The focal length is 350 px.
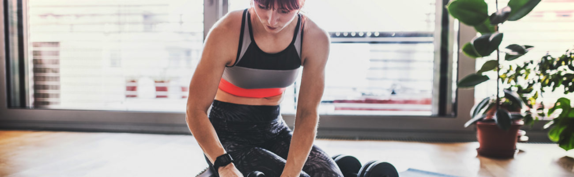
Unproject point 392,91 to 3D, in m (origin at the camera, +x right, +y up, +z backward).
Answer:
(0.69, -0.02, -2.28)

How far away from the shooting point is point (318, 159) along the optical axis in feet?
3.63

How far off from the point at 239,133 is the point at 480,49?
3.71ft

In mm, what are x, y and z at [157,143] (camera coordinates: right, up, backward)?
(-748, -316, -2023)

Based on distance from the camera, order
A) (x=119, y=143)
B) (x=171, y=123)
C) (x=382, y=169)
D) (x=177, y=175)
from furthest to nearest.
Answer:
(x=171, y=123)
(x=119, y=143)
(x=177, y=175)
(x=382, y=169)

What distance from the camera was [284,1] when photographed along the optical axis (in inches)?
35.1

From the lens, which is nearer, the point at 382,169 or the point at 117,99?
the point at 382,169

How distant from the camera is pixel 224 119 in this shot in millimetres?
1190

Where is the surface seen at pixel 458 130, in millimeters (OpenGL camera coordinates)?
(1065, -263, -2176)

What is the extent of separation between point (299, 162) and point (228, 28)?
43 cm

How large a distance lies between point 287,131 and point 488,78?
1044 millimetres

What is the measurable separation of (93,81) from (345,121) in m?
1.84

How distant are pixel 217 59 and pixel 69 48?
2118 millimetres

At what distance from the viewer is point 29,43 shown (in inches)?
102

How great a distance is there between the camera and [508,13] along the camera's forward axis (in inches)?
59.9

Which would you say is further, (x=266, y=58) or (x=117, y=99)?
(x=117, y=99)

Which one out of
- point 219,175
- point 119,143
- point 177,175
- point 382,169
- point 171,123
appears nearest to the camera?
point 219,175

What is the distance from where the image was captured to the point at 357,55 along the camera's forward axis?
229 centimetres

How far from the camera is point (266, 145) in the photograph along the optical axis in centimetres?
121

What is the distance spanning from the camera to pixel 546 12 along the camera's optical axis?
2119mm

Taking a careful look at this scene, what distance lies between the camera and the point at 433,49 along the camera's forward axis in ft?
7.34

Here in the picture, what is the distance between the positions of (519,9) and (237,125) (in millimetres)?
1349
